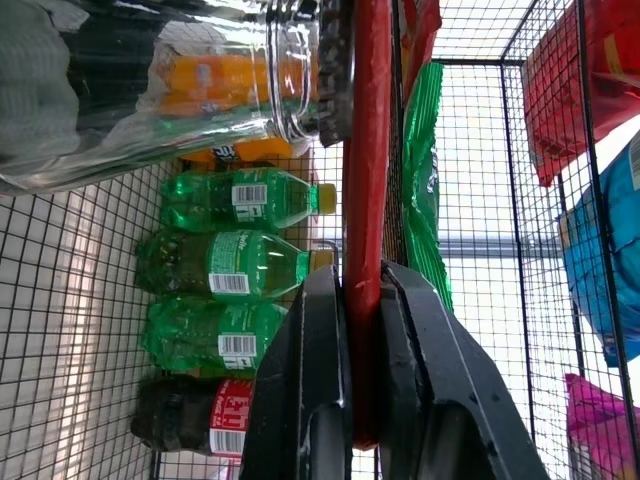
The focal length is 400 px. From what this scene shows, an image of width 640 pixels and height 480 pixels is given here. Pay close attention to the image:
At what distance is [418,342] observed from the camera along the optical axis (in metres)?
0.064

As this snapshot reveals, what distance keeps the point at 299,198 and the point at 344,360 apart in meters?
0.311

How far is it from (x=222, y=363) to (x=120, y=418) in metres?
0.085

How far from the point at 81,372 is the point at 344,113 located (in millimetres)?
266

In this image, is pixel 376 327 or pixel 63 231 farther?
pixel 63 231

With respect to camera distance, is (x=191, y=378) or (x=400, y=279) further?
(x=191, y=378)

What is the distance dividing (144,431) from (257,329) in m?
0.121

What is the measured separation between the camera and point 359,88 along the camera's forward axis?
62mm

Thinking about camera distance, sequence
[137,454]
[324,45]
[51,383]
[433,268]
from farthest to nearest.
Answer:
1. [137,454]
2. [51,383]
3. [433,268]
4. [324,45]

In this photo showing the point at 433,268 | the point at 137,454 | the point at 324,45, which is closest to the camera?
the point at 324,45

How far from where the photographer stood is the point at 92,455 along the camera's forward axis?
26.5cm

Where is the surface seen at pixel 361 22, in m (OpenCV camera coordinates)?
(0.007, -0.034, 0.062)

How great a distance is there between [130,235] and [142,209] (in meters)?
0.029

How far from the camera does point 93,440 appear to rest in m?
0.266

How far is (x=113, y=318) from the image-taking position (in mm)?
291

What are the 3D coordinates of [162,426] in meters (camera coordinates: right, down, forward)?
(-0.122, 0.151, 0.314)

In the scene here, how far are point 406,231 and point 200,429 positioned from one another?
24.3cm

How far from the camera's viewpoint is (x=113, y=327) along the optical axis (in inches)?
11.46

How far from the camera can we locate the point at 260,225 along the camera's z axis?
360mm

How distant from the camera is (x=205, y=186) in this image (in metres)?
0.370

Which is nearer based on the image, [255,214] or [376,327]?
[376,327]

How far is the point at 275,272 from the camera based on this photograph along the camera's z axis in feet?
1.055

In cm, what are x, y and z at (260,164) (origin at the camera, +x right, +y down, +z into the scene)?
(-5.3, -7.3, 38.9)
